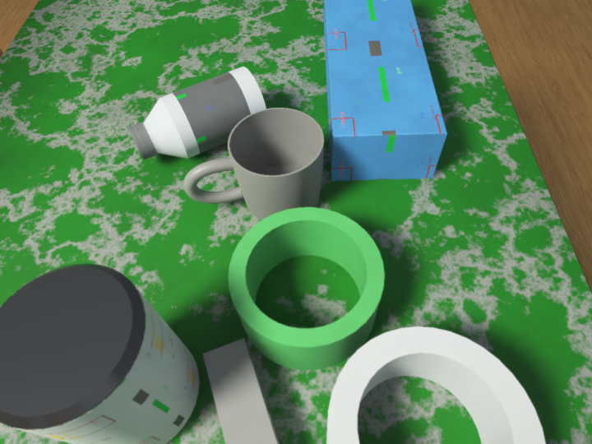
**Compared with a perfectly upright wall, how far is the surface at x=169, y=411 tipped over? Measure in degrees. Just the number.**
0

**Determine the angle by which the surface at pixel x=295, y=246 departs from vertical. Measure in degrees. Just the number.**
0

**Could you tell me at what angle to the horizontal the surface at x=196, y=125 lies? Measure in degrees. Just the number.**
58

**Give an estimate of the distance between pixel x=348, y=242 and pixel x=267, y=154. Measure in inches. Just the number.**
4.8

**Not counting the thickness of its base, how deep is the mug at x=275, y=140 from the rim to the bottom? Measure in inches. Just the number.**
2.4

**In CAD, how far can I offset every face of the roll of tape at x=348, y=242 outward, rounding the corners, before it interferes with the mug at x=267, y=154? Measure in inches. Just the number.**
0.7

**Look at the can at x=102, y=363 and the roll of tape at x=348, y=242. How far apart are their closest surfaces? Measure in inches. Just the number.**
1.5

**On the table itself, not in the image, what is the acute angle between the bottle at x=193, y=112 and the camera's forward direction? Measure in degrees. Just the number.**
65

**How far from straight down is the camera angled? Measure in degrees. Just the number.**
34

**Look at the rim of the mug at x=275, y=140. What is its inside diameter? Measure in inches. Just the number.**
2.7

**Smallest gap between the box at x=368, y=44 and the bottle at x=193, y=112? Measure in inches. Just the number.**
2.2

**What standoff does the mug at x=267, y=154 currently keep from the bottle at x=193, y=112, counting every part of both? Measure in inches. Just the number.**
1.2

